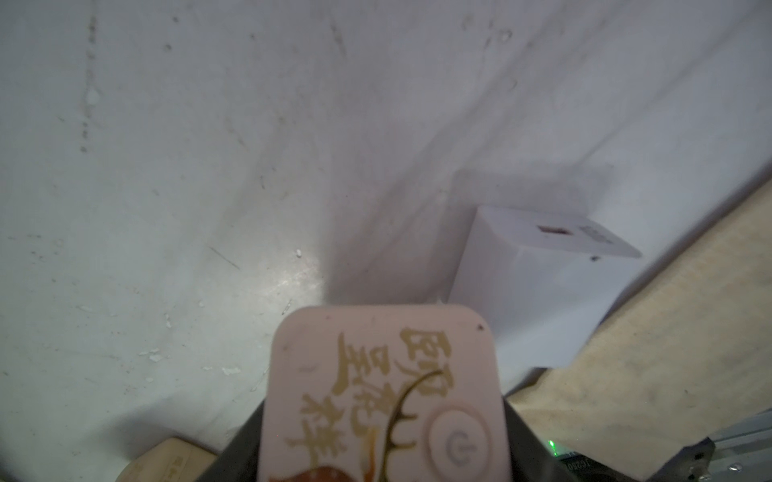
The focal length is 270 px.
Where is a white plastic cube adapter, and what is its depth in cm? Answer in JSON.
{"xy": [545, 270], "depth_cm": 8.5}
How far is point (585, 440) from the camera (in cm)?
17.9
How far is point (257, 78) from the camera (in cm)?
8.1
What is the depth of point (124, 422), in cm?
16.0
